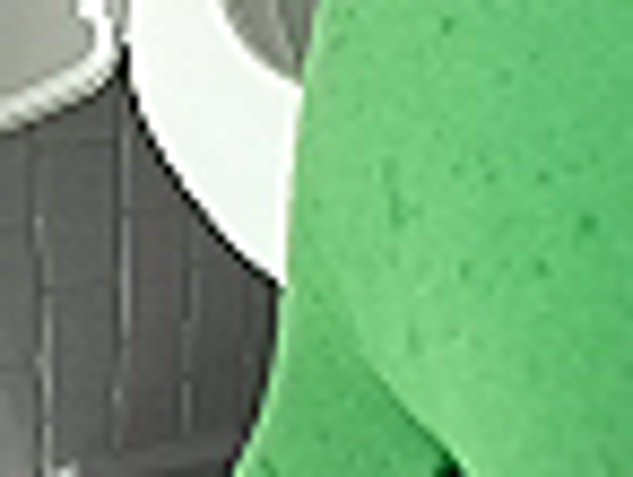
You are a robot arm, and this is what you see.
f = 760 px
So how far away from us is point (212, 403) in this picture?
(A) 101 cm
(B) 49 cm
A
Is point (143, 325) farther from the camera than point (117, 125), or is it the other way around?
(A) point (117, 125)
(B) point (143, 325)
B
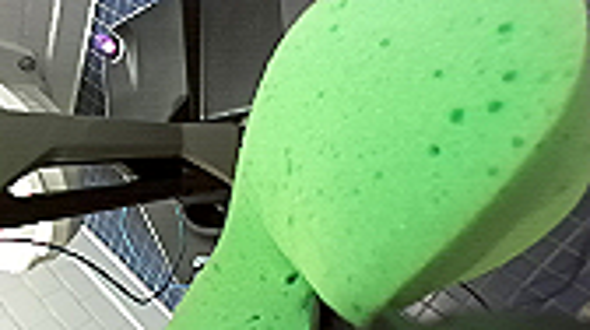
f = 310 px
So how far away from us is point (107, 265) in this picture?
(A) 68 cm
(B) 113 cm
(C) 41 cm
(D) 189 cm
B
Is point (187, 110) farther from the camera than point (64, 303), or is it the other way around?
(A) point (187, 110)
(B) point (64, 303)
B
